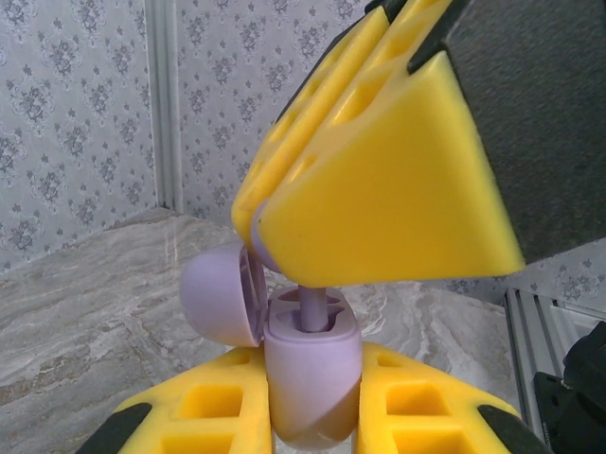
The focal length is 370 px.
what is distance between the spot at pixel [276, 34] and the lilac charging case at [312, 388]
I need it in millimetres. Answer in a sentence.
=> As the crow flies, the spot at pixel [276, 34] to the lilac charging case at [312, 388] is 719 mm.
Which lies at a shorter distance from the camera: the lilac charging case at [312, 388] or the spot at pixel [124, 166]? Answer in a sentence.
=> Measured from the camera, the closer of the lilac charging case at [312, 388] and the spot at pixel [124, 166] is the lilac charging case at [312, 388].
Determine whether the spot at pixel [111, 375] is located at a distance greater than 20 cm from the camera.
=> Yes.
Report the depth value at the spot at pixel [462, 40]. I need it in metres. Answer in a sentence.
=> From the lens, the spot at pixel [462, 40] is about 0.05 m away.
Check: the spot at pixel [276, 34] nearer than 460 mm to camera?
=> No.
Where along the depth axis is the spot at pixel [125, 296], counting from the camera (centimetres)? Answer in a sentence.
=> The z-distance from the camera to the spot at pixel [125, 296] is 53 cm.
